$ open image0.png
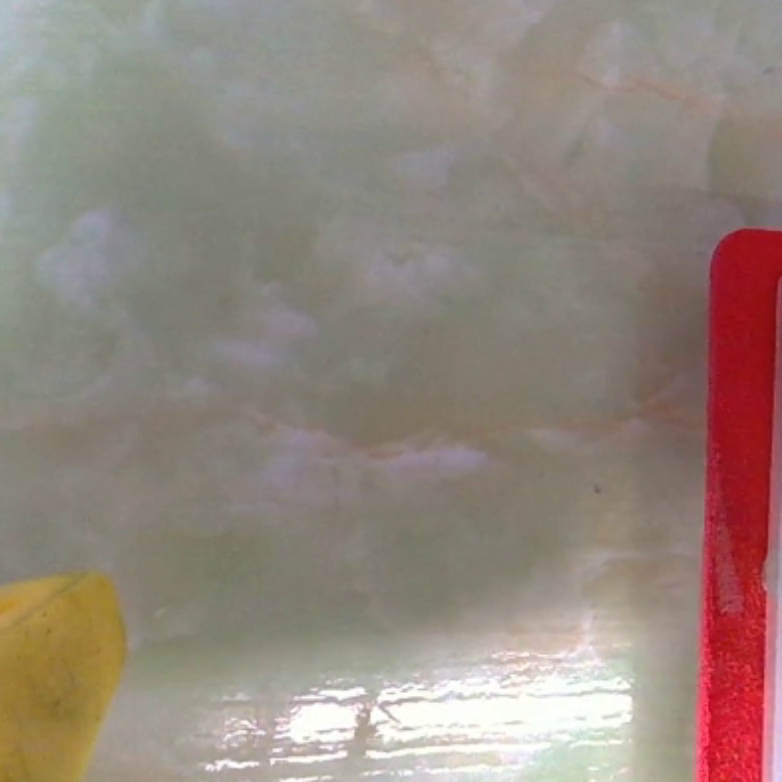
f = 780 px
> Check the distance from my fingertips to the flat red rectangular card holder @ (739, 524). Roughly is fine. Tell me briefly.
52mm.
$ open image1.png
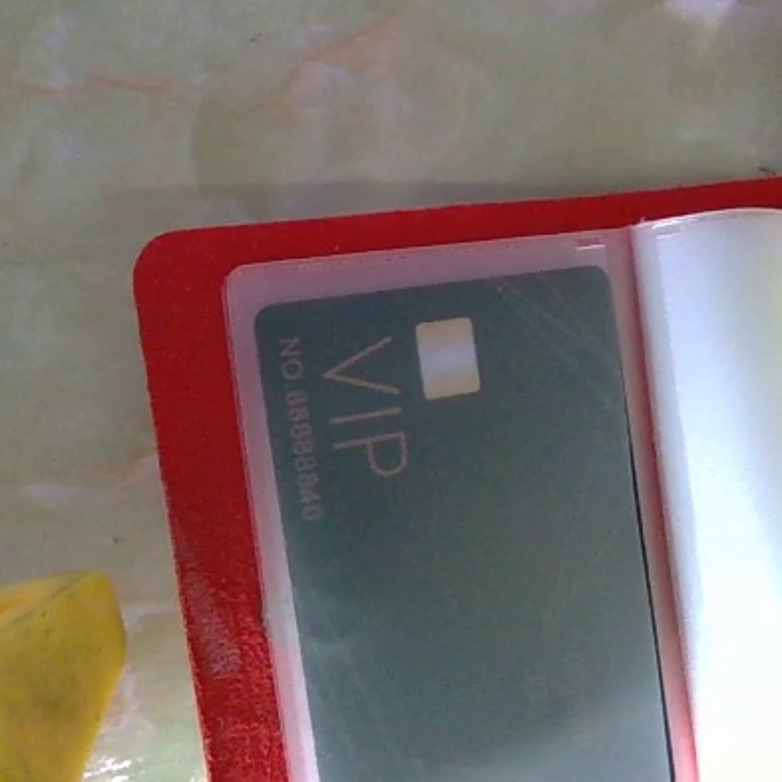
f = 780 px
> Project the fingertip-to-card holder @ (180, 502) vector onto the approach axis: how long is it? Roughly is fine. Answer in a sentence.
The card holder @ (180, 502) is 10mm ahead.
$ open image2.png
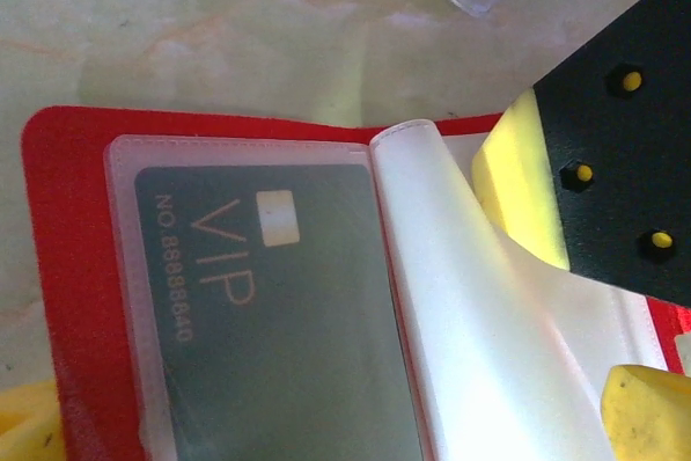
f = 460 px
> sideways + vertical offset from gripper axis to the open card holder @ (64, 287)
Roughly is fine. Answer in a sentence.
Move 54mm left and 24mm up to align with the open card holder @ (64, 287).
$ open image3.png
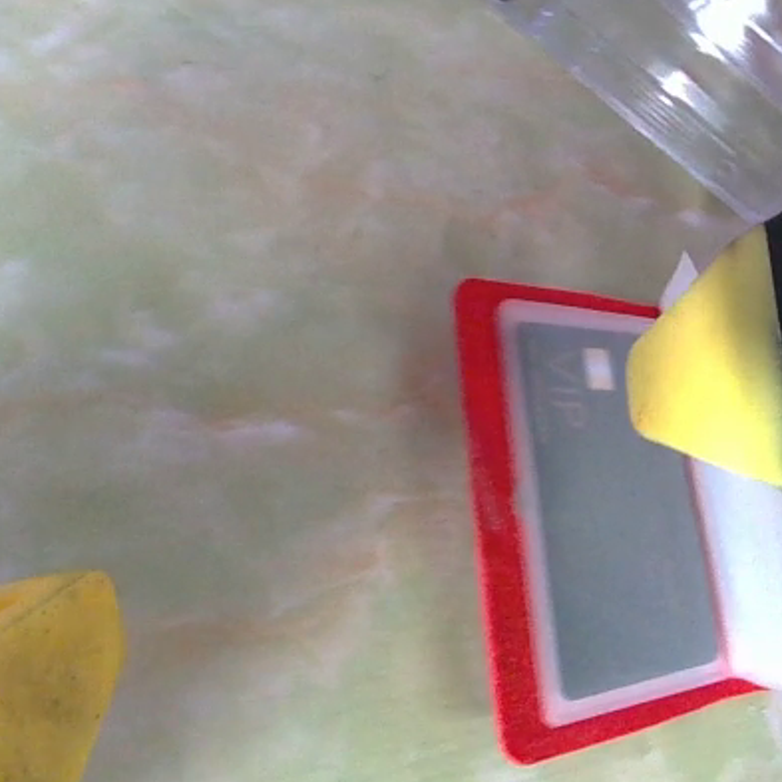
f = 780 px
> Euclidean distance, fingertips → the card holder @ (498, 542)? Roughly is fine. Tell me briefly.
Around 85mm, I'd say.
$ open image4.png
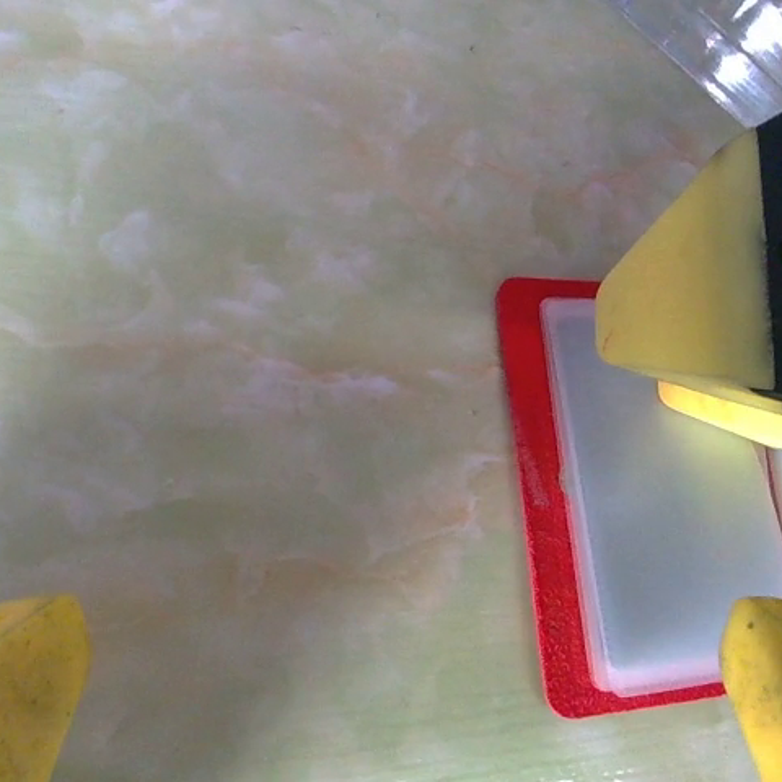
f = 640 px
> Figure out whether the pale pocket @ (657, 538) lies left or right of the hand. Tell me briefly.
Right, no doubt.
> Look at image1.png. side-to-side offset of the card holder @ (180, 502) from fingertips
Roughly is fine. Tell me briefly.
Probably 44mm left.
